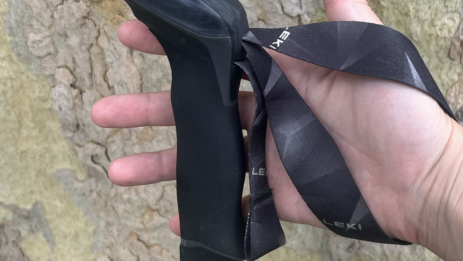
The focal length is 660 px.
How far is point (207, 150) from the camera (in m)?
0.33
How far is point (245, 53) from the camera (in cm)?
31.8
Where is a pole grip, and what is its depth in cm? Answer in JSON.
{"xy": [206, 161], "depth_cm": 33.0}
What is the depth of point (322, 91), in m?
0.35
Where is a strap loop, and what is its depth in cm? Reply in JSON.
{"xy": [309, 131], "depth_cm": 32.7}
